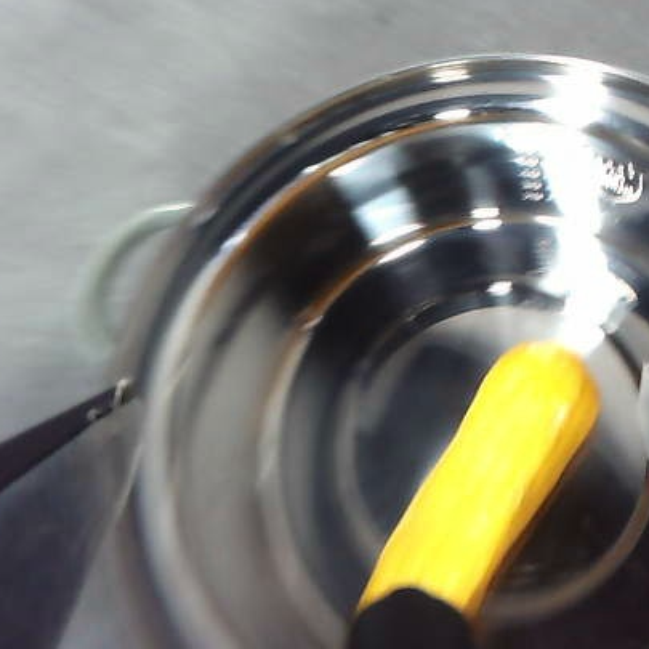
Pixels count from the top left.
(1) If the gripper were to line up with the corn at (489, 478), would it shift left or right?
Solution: right
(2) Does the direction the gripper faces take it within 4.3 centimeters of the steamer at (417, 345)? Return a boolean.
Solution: false
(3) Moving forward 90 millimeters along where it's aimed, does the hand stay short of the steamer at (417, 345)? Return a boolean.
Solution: true
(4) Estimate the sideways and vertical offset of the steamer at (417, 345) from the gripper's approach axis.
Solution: right 0.4 inches, down 3.2 inches
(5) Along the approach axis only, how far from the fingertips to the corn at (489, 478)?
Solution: approx. 3.4 inches
